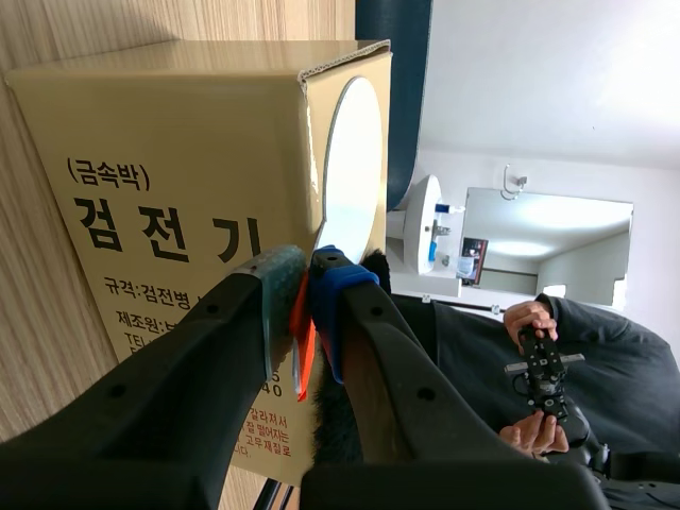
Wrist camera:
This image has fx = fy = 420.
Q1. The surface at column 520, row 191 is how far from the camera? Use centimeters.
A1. roughly 241.8 centimeters

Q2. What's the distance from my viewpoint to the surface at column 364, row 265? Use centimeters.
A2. roughly 18.0 centimeters

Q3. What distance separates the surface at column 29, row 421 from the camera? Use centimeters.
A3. roughly 15.1 centimeters

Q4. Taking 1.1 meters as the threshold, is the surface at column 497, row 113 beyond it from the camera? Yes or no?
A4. yes

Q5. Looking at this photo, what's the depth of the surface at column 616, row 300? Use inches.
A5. roughly 88.2 inches

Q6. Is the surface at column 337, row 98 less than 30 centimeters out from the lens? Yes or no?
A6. yes

